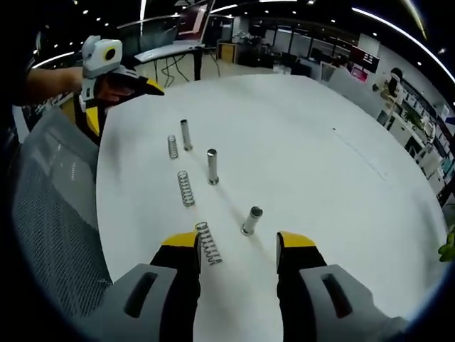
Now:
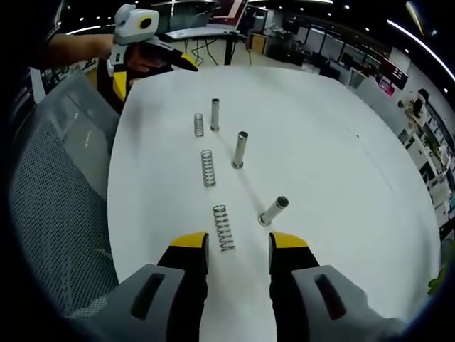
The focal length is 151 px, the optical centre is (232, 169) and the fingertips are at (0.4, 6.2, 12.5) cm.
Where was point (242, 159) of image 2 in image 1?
[216, 175]
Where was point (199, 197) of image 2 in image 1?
[180, 216]
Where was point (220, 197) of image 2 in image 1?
[200, 214]
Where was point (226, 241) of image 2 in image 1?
[212, 255]
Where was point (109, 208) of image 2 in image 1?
[102, 237]
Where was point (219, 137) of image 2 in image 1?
[193, 155]
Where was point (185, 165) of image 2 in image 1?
[164, 188]
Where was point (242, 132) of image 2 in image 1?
[211, 150]
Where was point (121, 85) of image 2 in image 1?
[94, 121]
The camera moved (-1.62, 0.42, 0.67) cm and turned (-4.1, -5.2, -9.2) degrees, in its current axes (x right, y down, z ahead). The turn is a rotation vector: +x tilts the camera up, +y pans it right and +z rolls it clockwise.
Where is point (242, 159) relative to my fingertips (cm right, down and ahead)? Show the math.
Same point in image 1: (216, 175)
Lens distortion: small
Without the rotation = (216, 175) rotated by (4.1, 5.2, 9.2) degrees = (230, 163)
Parallax in x = 230 − 242 = -12 px
Pixels from centre = 230 − 232 = -2 px
Depth = (focal length × move right − pixels from centre × move ahead) / parallax = (151 × (-1.62) − (-2) × 0.67) / (-12) = (-244.62 − (-1.34)) / (-12) = -243.28 / (-12) = 20.3 cm
Right of the camera ≈ 1.2 cm
Down from the camera ≈ -1.2 cm
Offset = (right, down, depth) − fingertips = (1.2, -1.2, 20.3) − (0.4, 6.2, 12.5) = (0.8, -7.4, 7.8) cm
Would the fingertips close on that exact spot? no
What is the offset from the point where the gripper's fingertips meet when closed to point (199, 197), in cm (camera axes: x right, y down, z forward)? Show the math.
Same point in image 1: (180, 216)
Lens distortion: small
Without the rotation = (180, 216) rotated by (4.1, 5.2, 9.2) degrees = (190, 196)
Parallax in x = 190 − 199 = -9 px, too small to triangulate
Estimated depth ≈ 18.0 cm
Right of the camera ≈ -4.1 cm
Down from the camera ≈ 3.5 cm
Offset = (right, down, depth) − fingertips = (-4.1, 3.5, 18.0) − (0.4, 6.2, 12.5) = (-4.5, -2.7, 5.5) cm
Would the fingertips close on that exact spot? no
